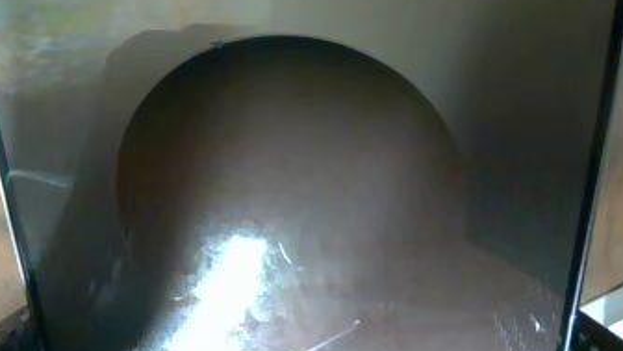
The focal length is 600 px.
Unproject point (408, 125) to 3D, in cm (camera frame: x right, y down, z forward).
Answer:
(1.2, -0.7, 7.7)

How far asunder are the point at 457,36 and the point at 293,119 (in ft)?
0.07

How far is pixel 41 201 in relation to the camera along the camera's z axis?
0.08 m

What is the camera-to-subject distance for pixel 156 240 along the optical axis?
0.09 m

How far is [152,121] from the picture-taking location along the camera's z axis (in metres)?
0.08

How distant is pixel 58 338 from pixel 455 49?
0.07 meters

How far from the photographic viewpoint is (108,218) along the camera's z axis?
83 millimetres

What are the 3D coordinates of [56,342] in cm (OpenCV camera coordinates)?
(-3.8, 2.5, 9.2)

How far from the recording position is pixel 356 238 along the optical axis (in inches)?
3.30

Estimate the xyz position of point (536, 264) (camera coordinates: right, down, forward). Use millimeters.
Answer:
(31, 12, 84)

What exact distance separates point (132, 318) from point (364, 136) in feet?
0.14

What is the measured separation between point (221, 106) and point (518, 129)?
38mm

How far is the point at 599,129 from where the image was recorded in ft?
0.25

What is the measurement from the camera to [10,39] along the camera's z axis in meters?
0.07

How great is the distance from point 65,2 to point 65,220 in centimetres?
3.0

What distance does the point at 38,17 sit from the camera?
0.07 meters

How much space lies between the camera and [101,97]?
0.08 metres

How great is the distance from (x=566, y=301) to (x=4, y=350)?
0.256 feet
